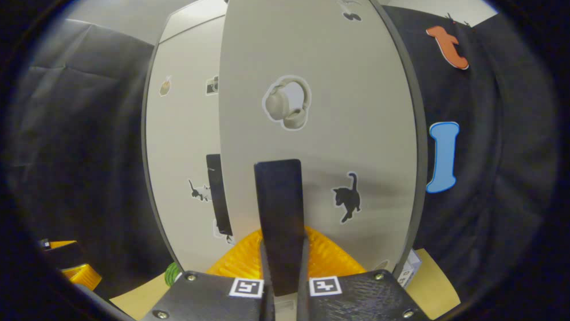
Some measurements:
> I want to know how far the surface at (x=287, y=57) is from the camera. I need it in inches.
6.0 inches.
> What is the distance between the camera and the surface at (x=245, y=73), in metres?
0.152 metres.
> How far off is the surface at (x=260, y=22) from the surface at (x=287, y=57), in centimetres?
6.9 centimetres.
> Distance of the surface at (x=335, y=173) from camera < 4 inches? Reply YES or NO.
NO.
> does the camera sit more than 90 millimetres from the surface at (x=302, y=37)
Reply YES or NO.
YES.
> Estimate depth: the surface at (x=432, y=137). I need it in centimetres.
50.3 centimetres.
